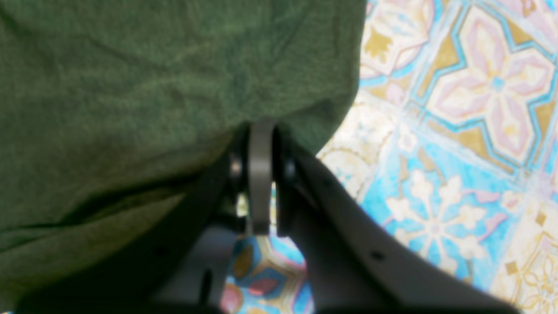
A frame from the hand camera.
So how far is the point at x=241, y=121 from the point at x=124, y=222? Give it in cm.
7.2
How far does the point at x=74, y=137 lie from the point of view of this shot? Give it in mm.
125
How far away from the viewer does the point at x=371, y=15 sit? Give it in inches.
6.2
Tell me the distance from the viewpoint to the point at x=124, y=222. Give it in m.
0.117
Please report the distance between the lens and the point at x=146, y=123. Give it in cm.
13.1
